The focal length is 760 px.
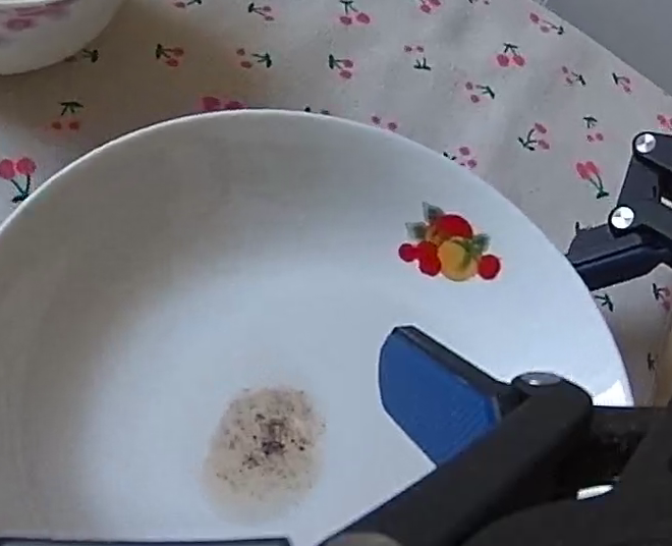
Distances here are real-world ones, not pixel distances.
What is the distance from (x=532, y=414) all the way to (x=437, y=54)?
0.752 feet

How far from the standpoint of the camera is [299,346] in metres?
0.21

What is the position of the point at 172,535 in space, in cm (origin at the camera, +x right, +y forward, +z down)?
(-3.6, 17.4, 6.4)

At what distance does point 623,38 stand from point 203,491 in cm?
67.4

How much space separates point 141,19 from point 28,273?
0.431 ft

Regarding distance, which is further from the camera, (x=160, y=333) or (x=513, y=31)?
(x=513, y=31)

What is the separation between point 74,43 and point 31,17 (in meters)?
0.03

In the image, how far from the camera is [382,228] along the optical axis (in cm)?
22.9

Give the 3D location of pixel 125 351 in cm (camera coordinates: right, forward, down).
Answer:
(-5.3, 19.0, 2.1)

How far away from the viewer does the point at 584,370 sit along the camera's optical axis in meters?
0.21

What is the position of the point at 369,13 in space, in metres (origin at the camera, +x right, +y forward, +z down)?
(0.016, 0.302, -0.105)

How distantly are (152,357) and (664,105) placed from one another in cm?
27.5

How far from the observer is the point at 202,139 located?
0.670 ft

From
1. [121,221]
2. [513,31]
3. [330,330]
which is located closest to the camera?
[121,221]

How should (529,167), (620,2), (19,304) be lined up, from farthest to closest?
(620,2)
(529,167)
(19,304)

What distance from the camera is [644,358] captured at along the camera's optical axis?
0.840 feet

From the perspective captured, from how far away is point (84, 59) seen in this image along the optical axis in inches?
9.64

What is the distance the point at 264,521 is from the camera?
183mm

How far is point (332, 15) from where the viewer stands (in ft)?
0.96

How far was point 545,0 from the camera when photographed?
0.72 meters

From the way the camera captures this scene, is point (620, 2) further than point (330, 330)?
Yes

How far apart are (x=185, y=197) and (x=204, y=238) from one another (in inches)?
0.51

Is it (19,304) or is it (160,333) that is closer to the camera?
(19,304)
